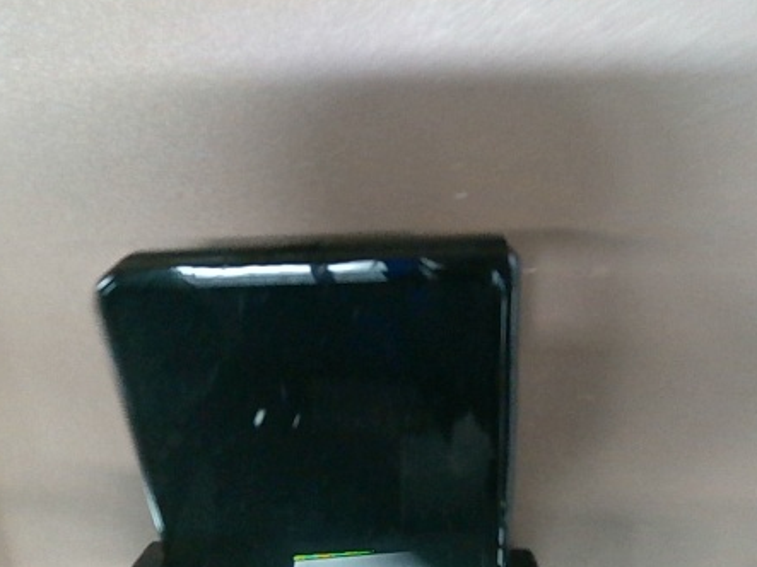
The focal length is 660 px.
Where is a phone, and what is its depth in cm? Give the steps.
Location: (320, 388)
Opposite edges: (149, 488), (508, 488)
Size in the image = 508 − 149 = 359 px
True size ≈ 7.0 cm
Depth = focal length × true size / size in the image = 660 × 7.0 / 359 = 12.9 cm
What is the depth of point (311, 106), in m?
0.121
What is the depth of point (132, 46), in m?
0.123
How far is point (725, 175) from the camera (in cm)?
11.3
